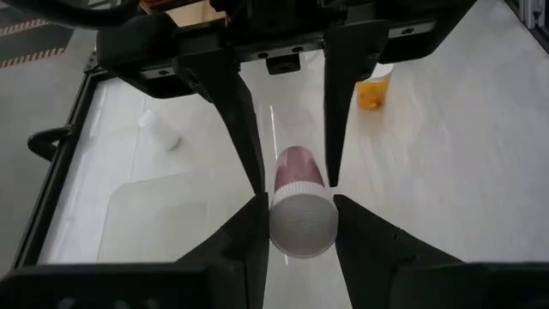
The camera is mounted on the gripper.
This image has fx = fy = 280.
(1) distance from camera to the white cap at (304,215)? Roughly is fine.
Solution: 9 cm
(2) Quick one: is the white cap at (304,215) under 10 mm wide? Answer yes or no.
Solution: No
